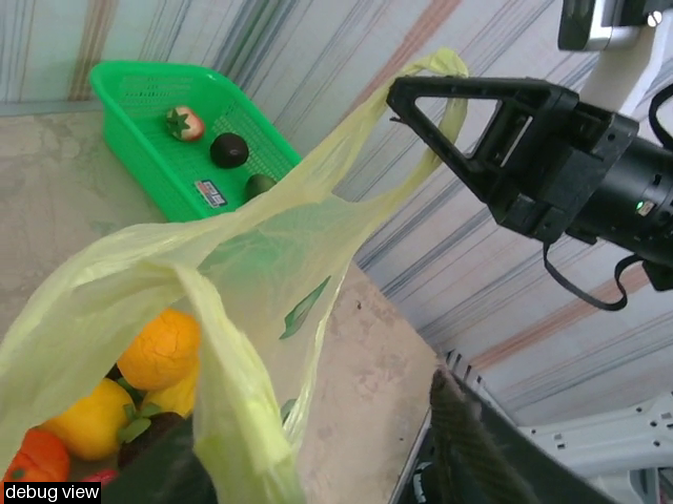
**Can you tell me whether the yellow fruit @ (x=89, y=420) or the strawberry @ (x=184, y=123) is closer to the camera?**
the yellow fruit

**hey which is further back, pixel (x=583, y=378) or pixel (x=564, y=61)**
pixel (x=583, y=378)

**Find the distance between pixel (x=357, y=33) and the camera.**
approx. 712 millimeters

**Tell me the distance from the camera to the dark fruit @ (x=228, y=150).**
approx. 683 millimeters

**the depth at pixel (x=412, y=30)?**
approx. 672 millimeters

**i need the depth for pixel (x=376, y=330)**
approx. 720 millimeters

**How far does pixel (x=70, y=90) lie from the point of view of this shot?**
approx. 617 millimeters

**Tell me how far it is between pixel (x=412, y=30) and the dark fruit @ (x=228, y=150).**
approx. 363 millimeters

